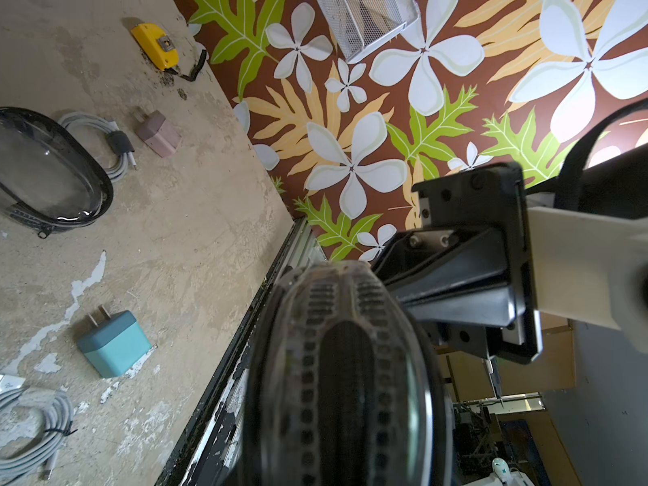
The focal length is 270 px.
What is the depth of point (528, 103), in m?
0.574
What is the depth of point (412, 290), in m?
0.118
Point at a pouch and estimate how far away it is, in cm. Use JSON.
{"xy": [37, 169], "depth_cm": 26.4}
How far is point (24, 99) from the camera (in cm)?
26.9
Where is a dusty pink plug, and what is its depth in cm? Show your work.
Position in the image: (158, 132)
Edges: (148, 146), (171, 124)
Apparent span = sqrt((171 - 148)^2 + (146 - 124)^2) = 32 px
Real span ≈ 4.3 cm
Depth = focal length * real span / apparent span = 270 * 4.3 / 32 = 36.3 cm
